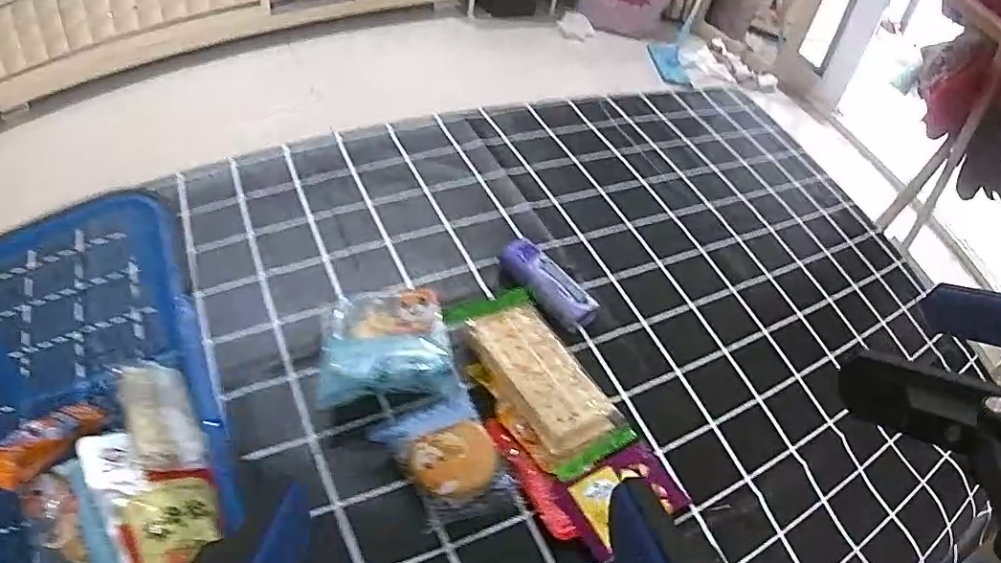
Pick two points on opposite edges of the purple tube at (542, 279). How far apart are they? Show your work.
Physical size ≈ 8.3 cm
Edge pixels: (506, 245), (588, 323)
Size in the image = √((588 - 506)² + (323 - 245)²) = 113 px
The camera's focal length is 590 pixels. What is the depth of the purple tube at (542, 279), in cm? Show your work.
Depth = focal length · physical size / size in the image = 590 · 8.3 / 113 = 43.3 cm
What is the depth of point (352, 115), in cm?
127.6
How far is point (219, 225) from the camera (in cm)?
44.9
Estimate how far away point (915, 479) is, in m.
0.36
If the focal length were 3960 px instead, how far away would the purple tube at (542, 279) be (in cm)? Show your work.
Depth = focal length · physical size / size in the image = 3960 · 8.3 / 113 = 290.9 cm
